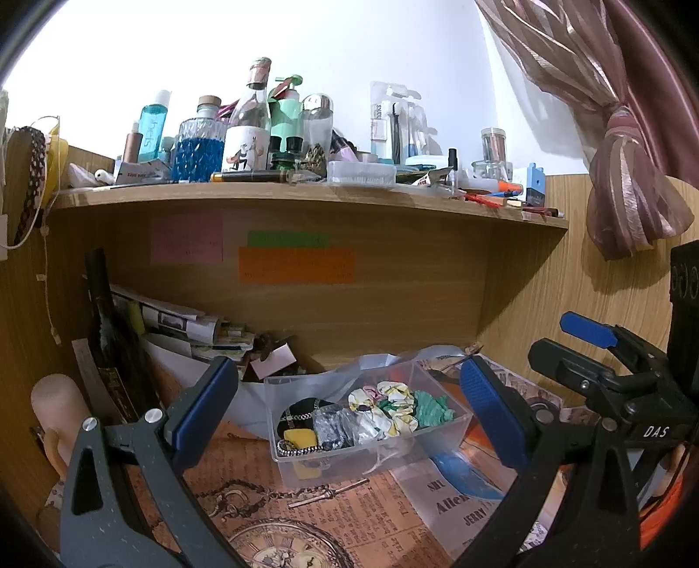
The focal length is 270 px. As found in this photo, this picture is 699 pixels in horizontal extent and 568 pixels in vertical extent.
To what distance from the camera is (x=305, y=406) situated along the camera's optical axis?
0.366m

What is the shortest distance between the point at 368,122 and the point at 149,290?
517mm

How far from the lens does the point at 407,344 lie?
1.821 ft

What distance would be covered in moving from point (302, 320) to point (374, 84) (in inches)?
17.76

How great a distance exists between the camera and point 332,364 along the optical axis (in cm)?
52.1

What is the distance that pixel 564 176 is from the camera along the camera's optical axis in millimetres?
324

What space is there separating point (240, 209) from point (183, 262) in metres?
0.139

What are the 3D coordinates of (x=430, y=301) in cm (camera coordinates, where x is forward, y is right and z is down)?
(54.5, 17.1, 3.9)

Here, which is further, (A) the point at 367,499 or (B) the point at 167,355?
(B) the point at 167,355

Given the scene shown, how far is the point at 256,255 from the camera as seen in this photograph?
44.0 cm

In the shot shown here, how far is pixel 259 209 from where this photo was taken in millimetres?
423

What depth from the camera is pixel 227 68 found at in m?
0.353

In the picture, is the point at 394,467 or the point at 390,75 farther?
the point at 390,75

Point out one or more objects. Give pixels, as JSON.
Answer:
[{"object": "chain", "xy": [300, 416]}, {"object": "curtain", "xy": [629, 206]}, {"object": "clear plastic bin", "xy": [455, 431]}, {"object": "dark wine bottle", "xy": [109, 332]}]

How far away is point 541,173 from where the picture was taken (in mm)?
364

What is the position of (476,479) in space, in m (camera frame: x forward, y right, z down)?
(0.252, 0.166, 0.257)

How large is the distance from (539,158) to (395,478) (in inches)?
24.80

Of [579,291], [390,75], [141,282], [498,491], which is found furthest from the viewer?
[390,75]
